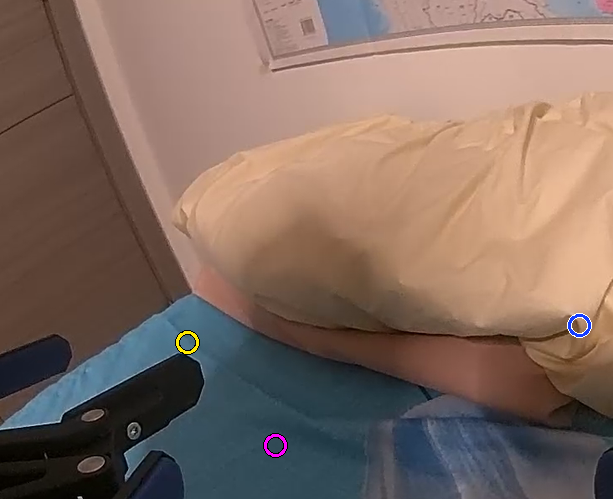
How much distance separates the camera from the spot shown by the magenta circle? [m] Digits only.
0.268

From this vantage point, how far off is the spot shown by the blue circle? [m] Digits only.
0.180

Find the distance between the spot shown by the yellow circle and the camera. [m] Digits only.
0.378

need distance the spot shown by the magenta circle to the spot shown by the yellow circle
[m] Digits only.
0.137

